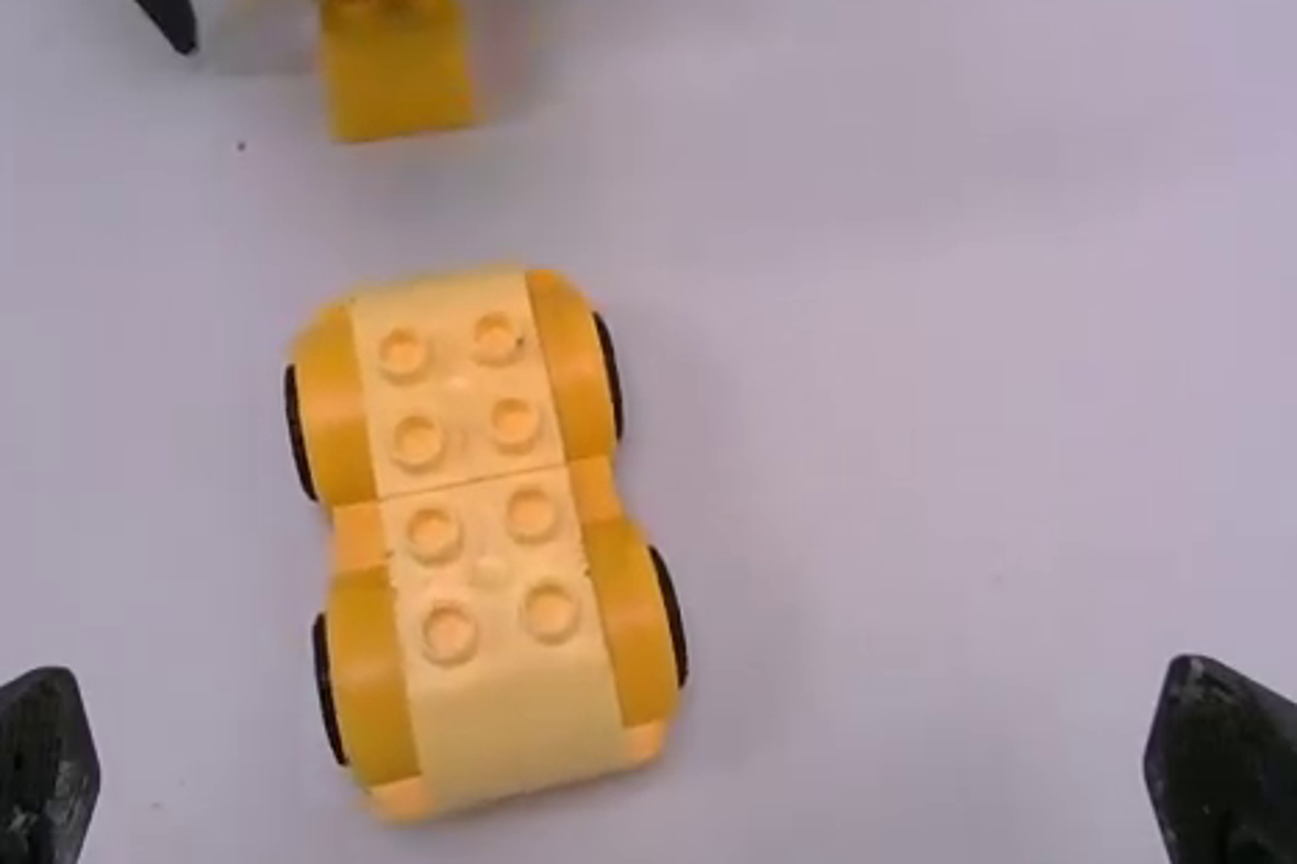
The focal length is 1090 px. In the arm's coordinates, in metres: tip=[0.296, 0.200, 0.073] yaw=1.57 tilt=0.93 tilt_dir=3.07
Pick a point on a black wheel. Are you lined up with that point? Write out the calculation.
Black wheel: pixel (665, 584)
Going straight down, the gripper lands at: (567, 809)
Gap right in the image ~ 0.015 m
Gap up in the image ~ 0.034 m
Image right, in the arm's axes = (cos(yaw), sin(yaw)) = (cos(1.57), sin(1.57)) = (0.001, 1.000)
Image up, in the arm's axes = (-sin(yaw), cos(yaw)) = (-1.000, 0.001)
Move = gap right * image right + gap up * image up = 0.015 * (0.001, 1.000) + 0.034 * (-1.000, 0.001) = (-0.034, 0.015) m
Goal = tip + move = (0.296, 0.200) + (-0.034, 0.015) = (0.262, 0.215) m
Distance to move = sqrt((-0.034)**2 + 0.015**2) = 0.037 m
Lined up (within 0.02 m)? 0.037 >= 0.02, so no
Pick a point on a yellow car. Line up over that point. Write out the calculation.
Yellow car: pixel (498, 645)
Going straight down, the gripper lands at: (567, 809)
Gap right in the image ~ -0.013 m
Gap up in the image ~ 0.021 m
Image right, in the arm's axes = (cos(yaw), sin(yaw)) = (cos(1.57), sin(1.57)) = (0.001, 1.000)
Image up, in the arm's axes = (-sin(yaw), cos(yaw)) = (-1.000, 0.001)
Move = gap right * image right + gap up * image up = -0.013 * (0.001, 1.000) + 0.021 * (-1.000, 0.001) = (-0.021, -0.013) m
Goal = tip + move = (0.296, 0.200) + (-0.021, -0.013) = (0.275, 0.187) m
Distance to move = sqrt((-0.021)**2 + (-0.013)**2) = 0.025 m
Lined up already (within 0.02 m)? 0.025 >= 0.02, so no
